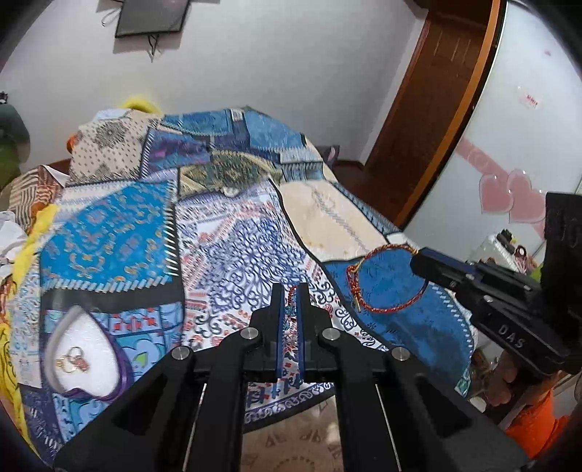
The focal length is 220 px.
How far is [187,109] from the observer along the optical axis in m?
1.147

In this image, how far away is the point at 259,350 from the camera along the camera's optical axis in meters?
0.073

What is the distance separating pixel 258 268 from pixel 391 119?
213.7cm

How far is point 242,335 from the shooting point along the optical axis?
0.077m

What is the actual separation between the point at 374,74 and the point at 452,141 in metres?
1.118

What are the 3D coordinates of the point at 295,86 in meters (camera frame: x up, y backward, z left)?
(1.062, -1.362, -0.023)

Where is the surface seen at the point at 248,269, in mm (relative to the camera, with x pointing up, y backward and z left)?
(-35, -221, 43)

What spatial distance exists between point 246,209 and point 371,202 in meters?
2.009

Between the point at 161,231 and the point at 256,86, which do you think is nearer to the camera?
the point at 161,231

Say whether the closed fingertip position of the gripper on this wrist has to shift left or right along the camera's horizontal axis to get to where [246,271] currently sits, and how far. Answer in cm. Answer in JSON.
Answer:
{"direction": "left", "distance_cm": 4.5}

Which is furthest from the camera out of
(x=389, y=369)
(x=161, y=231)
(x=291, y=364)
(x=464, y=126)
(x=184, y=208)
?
(x=464, y=126)

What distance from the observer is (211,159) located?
465 millimetres

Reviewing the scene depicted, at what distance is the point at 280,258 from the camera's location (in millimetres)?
253

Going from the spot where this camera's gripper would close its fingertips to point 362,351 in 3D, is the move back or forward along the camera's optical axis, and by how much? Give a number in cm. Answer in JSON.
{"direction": "back", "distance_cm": 6.3}

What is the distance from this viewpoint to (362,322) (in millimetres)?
210

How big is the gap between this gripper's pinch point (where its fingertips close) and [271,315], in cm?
4.0

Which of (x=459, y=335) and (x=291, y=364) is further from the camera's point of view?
(x=459, y=335)

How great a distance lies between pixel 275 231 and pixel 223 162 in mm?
281

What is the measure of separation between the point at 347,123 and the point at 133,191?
1.926 m

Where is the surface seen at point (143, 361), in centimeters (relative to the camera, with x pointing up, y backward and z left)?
(-12.4, -15.5, 14.4)

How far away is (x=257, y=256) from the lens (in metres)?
0.235

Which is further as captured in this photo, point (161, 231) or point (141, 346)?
point (161, 231)

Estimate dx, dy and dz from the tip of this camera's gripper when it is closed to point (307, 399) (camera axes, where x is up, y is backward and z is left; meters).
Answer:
(-0.091, -0.005, -0.012)

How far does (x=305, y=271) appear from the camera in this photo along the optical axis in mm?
245

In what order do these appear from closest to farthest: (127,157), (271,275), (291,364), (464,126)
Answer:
(291,364), (271,275), (127,157), (464,126)

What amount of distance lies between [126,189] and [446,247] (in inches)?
54.33

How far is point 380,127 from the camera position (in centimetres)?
191.1
